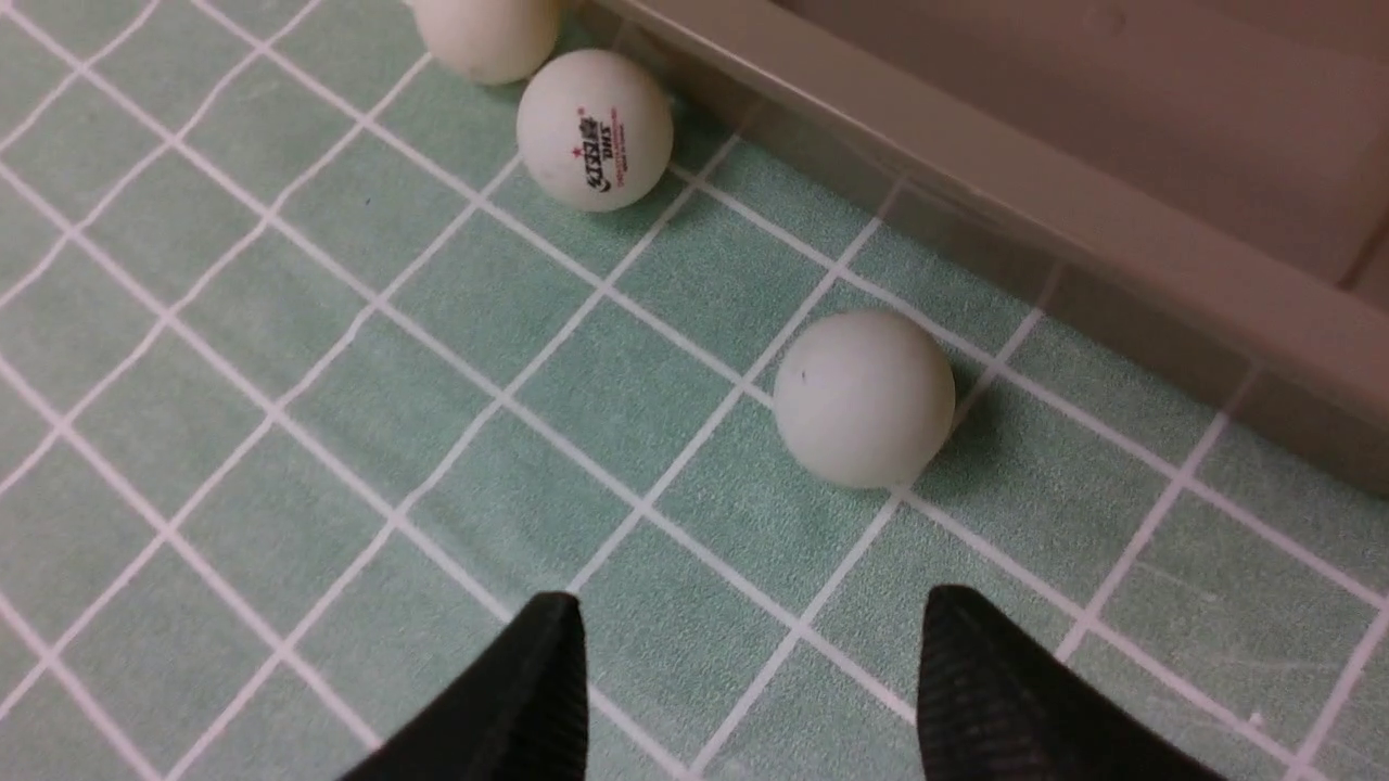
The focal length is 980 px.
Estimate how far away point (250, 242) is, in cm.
28.5
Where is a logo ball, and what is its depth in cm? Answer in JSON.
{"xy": [593, 128], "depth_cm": 23.9}
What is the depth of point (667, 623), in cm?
22.8
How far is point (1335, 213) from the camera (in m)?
0.241
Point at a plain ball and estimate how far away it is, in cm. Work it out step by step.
Location: (864, 397)
Endpoints: (792, 342), (935, 456)
Apparent span = √((935 - 792)² + (456 - 342)²) = 183 px
Real span ≈ 3.9 cm
Distance = focal length × real span / apparent span = 980 × 3.9 / 183 = 20.9 cm
